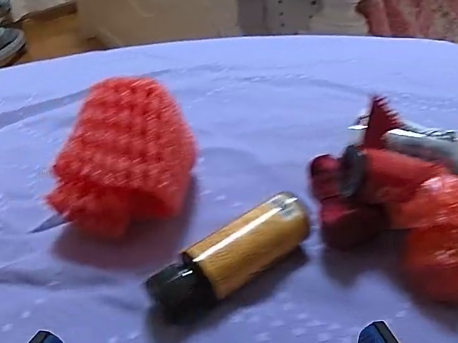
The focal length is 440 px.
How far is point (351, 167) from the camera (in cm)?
16.8
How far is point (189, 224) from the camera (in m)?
0.201
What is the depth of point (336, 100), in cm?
27.3
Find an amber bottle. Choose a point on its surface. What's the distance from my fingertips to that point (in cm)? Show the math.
Where the fingertips would meet: at (205, 333), depth ≈ 13.1 cm
Amber bottle: at (240, 254), depth ≈ 16.0 cm
Forward = object depth − fingertip depth = 16.0 − 13.1 = 2.9 cm
Right of the fingertips ≈ 1.3 cm
Down from the fingertips ≈ -2.2 cm
Total distance = √(forward² + right² + down²) = √(2.9² + 1.3² + (-2.2)²) = 3.9 cm
